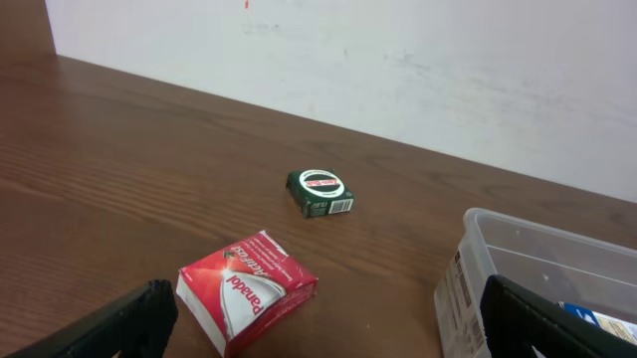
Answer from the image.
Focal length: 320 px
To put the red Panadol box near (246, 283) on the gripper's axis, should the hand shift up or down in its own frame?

For pointing at the red Panadol box near (246, 283), the required vertical shift in the tool frame is down.

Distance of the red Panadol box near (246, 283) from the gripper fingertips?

About 16.2 centimetres from the red Panadol box near (246, 283).

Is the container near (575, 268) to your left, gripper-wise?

No

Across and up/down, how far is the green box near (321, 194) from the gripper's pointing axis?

To center the green box near (321, 194) on the tool axis, the gripper moves 0.2 centimetres right and 10.8 centimetres down.

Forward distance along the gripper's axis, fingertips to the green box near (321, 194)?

The green box near (321, 194) is 25.9 centimetres ahead.

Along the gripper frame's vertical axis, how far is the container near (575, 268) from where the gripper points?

The gripper's vertical error to the container near (575, 268), expressed in its own frame, is 13.0 centimetres down.

